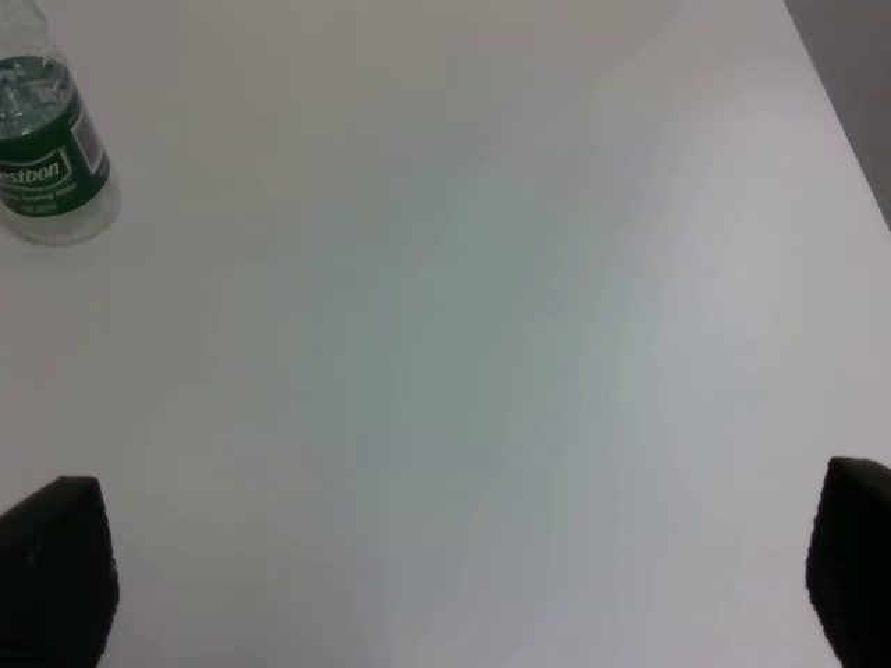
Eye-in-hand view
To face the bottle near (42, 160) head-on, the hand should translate 0.17 meters left and 0.01 meters up.
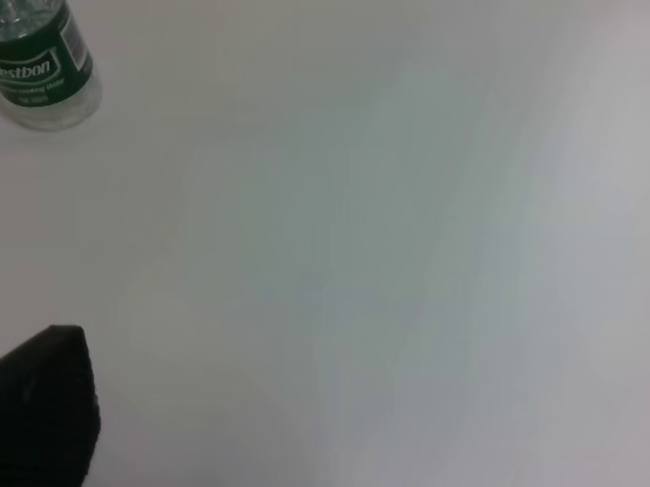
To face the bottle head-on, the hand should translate 0.16 meters left and 0.01 meters up.
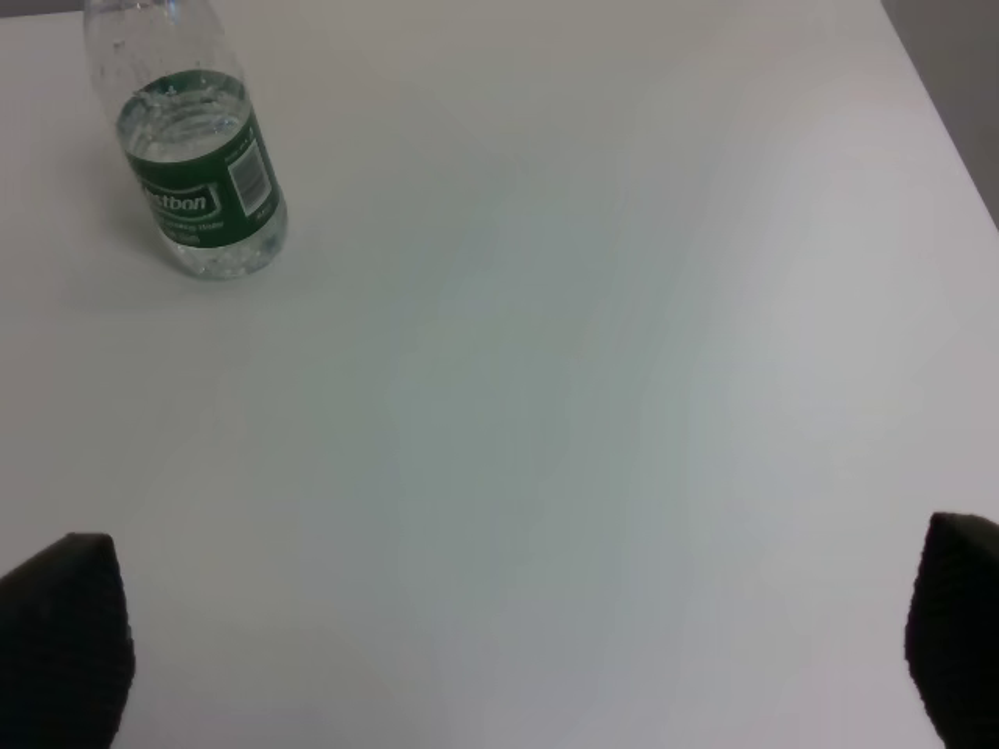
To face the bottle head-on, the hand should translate 0.13 meters left and 0.01 meters up.
